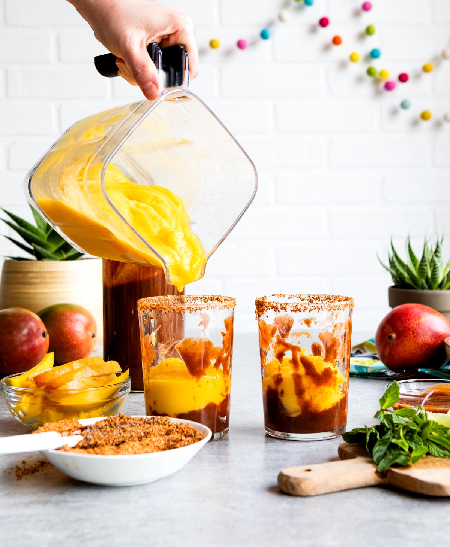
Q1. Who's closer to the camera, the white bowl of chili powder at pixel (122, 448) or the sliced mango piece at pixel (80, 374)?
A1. the white bowl of chili powder

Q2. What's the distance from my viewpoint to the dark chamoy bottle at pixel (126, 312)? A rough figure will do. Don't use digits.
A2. ninety-seven centimetres

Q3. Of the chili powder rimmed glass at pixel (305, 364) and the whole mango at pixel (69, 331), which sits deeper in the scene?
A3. the whole mango

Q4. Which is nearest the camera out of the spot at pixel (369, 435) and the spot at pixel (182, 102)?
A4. the spot at pixel (369, 435)

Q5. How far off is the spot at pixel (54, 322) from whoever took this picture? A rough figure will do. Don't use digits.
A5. one hundred five centimetres

